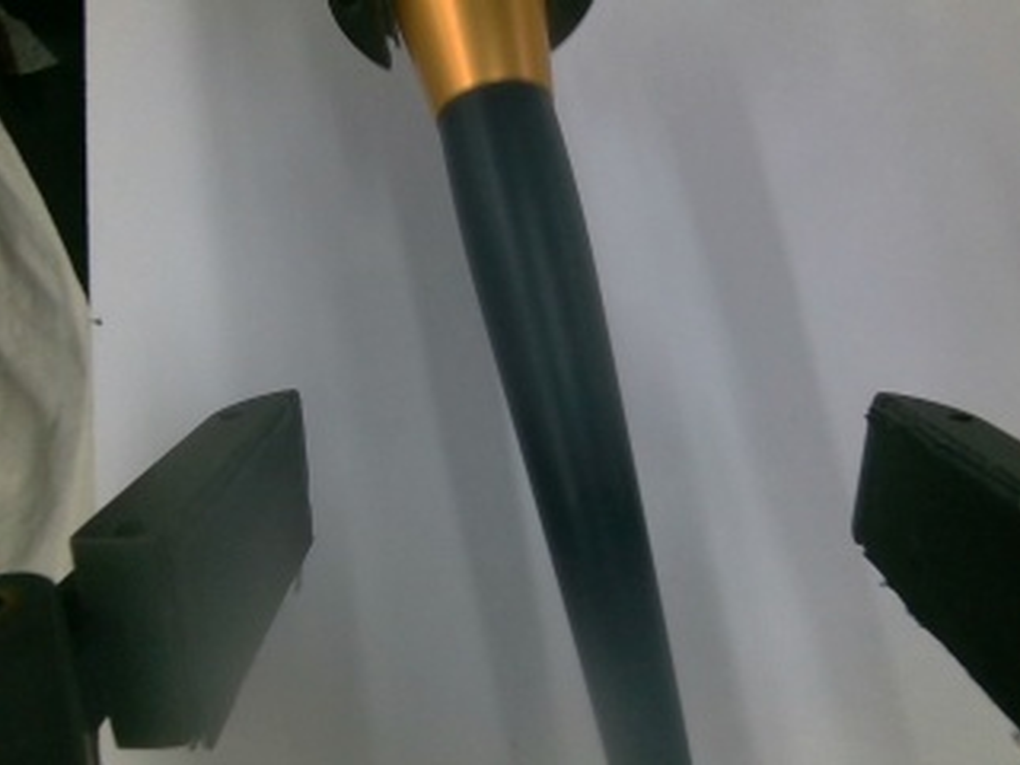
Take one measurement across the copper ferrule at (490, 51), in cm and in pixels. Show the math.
True size ≈ 1.8 cm
Opposite edges: (415, 57), (546, 48)
Size in pixels = √((546 − 415)² + (57 − 48)²) = 131 px
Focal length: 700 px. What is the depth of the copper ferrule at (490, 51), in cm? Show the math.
Depth = focal length × true size ÷ size in pixels = 700 × 1.8 ÷ 131 = 9.6 cm
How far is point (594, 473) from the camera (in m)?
0.089
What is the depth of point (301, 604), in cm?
17.6
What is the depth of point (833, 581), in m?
0.165
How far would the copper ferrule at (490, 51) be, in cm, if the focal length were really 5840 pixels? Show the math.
Depth = focal length × true size ÷ size in pixels = 5840 × 1.8 ÷ 131 = 80.2 cm
